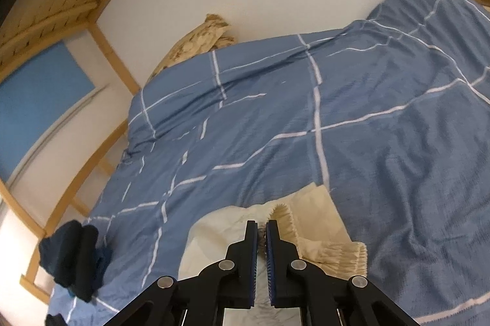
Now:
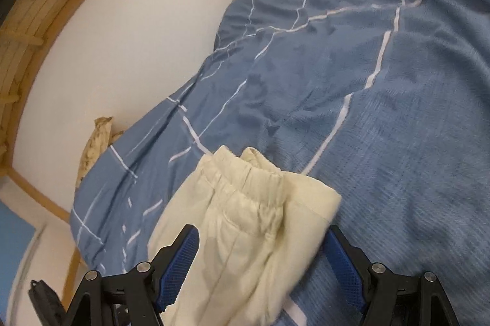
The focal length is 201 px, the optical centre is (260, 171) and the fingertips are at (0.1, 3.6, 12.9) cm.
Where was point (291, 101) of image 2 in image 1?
[443, 224]
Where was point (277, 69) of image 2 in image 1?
[450, 151]
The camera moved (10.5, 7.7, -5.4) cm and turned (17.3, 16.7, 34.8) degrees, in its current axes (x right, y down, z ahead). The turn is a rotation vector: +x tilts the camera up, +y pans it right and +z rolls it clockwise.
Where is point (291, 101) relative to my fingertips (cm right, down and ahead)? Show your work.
Same point in image 1: (443, 224)
Lens distortion: too large to triangulate
Depth ≈ 21.2 cm
Right of the camera ≈ 3.4 cm
Down from the camera ≈ -7.7 cm
Offset = (right, down, depth) − fingertips = (3.4, -7.7, 21.2) − (0.1, 3.6, 12.9) = (3.3, -11.3, 8.3) cm
Would closing now pinch that exact spot? no
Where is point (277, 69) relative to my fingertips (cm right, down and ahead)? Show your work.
Same point in image 1: (450, 151)
Lens distortion: too large to triangulate
Depth ≈ 27.9 cm
Right of the camera ≈ 2.6 cm
Down from the camera ≈ -15.6 cm
Offset = (right, down, depth) − fingertips = (2.6, -15.6, 27.9) − (0.1, 3.6, 12.9) = (2.5, -19.2, 15.0) cm
Would closing now pinch that exact spot? no
